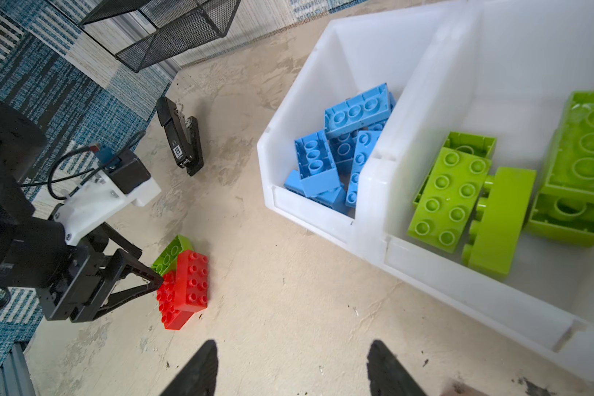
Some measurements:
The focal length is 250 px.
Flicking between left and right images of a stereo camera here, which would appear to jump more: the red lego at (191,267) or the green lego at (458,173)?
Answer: The green lego
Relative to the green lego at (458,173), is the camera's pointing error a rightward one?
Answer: No
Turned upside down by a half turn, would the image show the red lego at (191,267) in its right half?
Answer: Yes
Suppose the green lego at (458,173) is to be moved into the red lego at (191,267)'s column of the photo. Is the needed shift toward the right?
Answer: No
